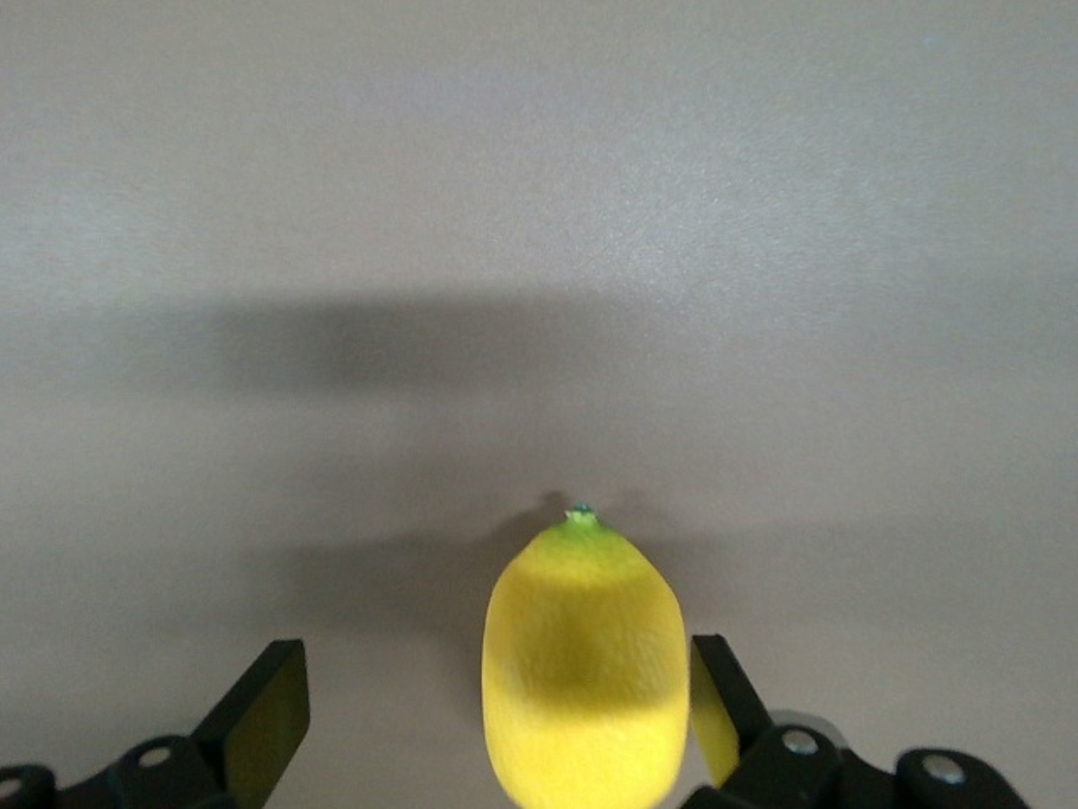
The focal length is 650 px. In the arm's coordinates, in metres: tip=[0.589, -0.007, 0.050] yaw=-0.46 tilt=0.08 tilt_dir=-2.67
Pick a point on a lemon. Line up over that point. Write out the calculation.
Lemon: at (585, 653)
Going straight down, the gripper lands at: (502, 633)
Error right in the picture ≈ 0.021 m
Error up in the picture ≈ 0.000 m
Picture right, in the arm's axes = (cos(yaw), sin(yaw)) = (cos(-0.46), sin(-0.46)) = (0.896, -0.444)
Picture up, in the arm's axes = (-sin(yaw), cos(yaw)) = (0.444, 0.896)
Move = error right · picture right + error up · picture up = 0.021 · (0.896, -0.444) + 0.000 · (0.444, 0.896) = (0.019, -0.009) m
New position = tip + move = (0.589, -0.007) + (0.019, -0.009) = (0.608, -0.016) m
Length of the move = √(0.019² + (-0.009)²) = 0.021 m
Lined up already (within 0.02 m)? 0.021 ≥ 0.02, so no
